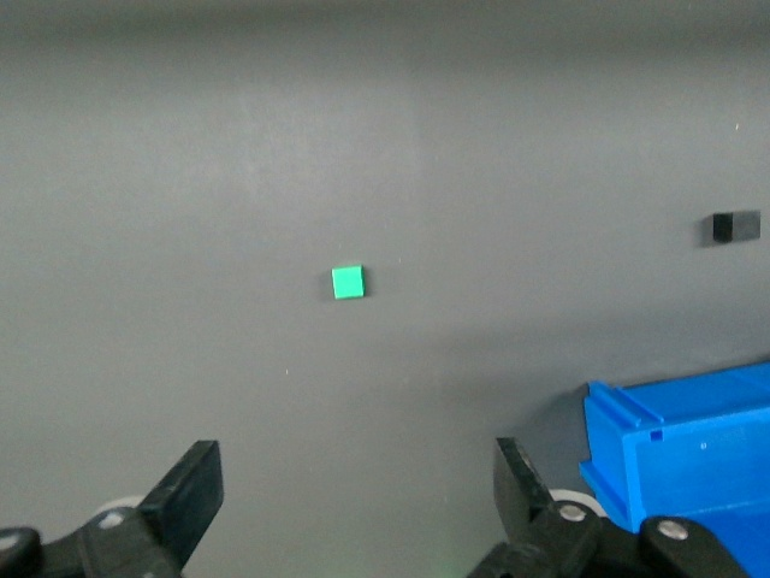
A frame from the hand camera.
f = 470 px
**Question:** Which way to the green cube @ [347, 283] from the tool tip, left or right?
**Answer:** left

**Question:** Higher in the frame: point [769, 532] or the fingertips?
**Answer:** the fingertips

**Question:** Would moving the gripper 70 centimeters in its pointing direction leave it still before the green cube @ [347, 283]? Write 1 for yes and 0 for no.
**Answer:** 0

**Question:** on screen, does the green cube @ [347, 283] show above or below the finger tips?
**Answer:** above

